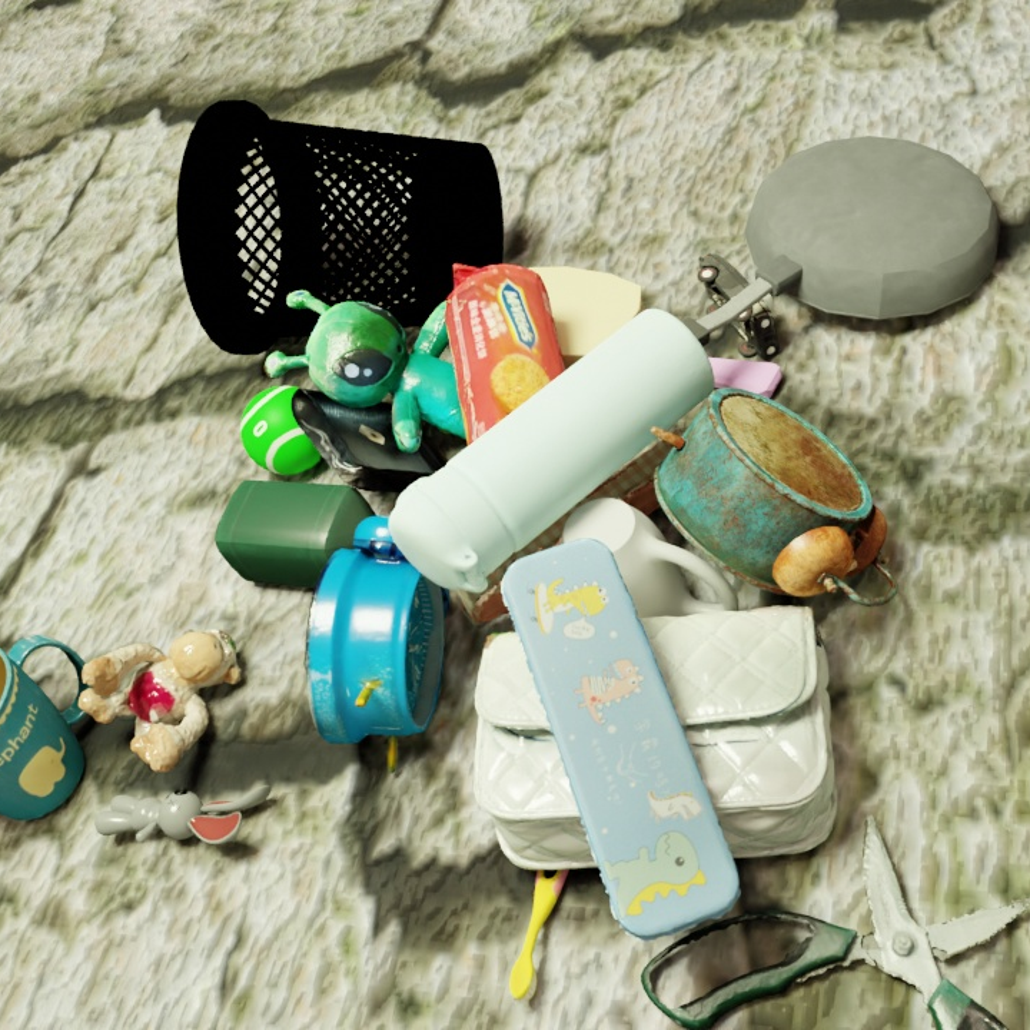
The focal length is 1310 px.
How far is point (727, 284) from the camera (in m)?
0.916
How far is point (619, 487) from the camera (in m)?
0.818
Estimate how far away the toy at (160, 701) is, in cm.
84.9
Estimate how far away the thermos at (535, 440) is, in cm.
76.4
